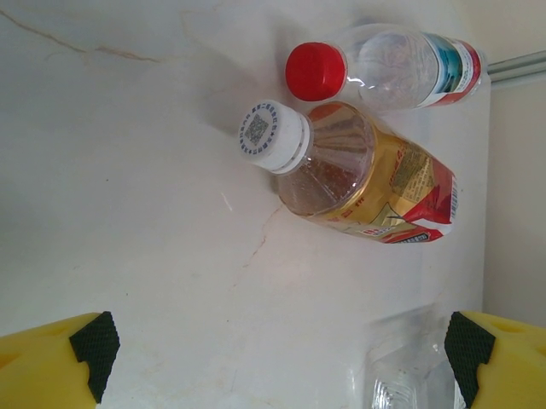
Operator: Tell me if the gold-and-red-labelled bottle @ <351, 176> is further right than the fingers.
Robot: Yes
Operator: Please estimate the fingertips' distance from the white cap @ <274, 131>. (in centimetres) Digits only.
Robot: 8.1
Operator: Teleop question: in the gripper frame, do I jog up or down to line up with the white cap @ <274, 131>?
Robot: up
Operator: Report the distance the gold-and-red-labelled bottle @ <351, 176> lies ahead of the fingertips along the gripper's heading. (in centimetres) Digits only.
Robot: 8.3
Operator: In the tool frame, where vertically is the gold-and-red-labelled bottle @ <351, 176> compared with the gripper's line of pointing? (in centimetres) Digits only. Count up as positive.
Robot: 1.4
